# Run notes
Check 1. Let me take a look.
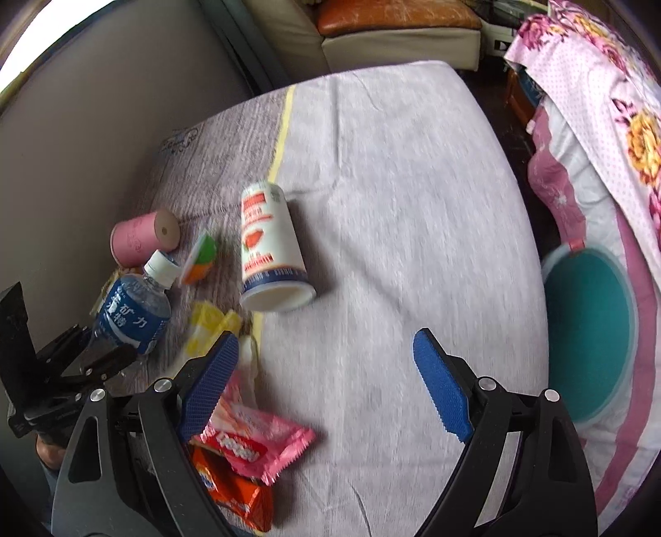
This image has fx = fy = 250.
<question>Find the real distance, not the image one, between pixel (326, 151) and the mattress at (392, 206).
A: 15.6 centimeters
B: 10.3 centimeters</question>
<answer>B</answer>
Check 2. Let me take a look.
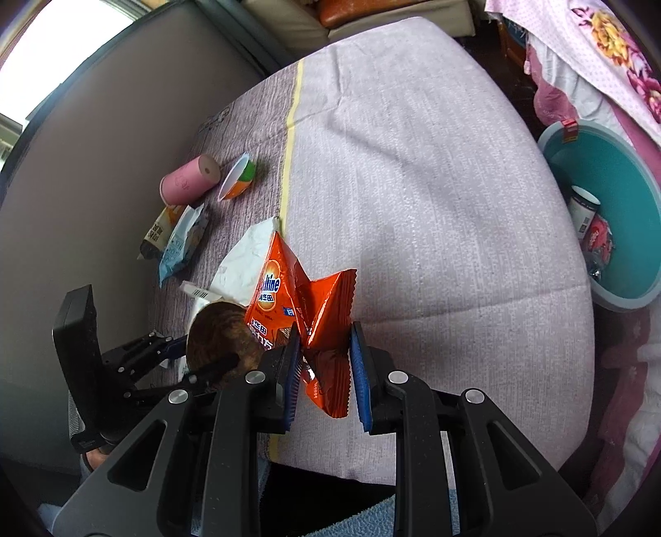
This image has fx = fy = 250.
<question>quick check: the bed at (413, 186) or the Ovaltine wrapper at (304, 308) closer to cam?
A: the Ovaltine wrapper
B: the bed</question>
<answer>A</answer>
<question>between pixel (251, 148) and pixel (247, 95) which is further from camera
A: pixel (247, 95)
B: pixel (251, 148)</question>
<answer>A</answer>
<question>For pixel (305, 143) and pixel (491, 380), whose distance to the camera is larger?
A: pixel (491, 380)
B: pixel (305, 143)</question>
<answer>B</answer>
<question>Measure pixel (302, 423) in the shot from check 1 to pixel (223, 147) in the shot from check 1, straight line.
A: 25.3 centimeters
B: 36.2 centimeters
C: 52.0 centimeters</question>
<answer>B</answer>
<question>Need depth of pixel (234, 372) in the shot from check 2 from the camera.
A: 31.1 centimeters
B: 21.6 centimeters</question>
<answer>B</answer>
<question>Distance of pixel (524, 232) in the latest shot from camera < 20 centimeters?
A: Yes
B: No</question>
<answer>A</answer>
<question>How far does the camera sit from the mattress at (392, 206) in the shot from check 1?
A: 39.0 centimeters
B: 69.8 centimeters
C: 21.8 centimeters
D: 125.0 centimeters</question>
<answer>C</answer>
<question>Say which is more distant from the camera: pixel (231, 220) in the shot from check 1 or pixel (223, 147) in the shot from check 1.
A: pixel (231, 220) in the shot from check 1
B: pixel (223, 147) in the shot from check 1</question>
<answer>B</answer>
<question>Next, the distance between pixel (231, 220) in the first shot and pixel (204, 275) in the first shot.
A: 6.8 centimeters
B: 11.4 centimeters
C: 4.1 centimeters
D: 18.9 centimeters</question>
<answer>A</answer>
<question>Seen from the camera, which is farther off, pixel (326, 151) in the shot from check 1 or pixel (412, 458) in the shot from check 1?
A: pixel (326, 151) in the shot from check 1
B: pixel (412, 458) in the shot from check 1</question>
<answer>A</answer>
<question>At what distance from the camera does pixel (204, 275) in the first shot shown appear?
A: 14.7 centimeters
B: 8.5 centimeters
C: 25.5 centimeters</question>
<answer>C</answer>
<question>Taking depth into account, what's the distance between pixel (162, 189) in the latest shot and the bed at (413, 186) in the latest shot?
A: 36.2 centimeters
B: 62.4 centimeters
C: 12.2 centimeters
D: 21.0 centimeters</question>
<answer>A</answer>
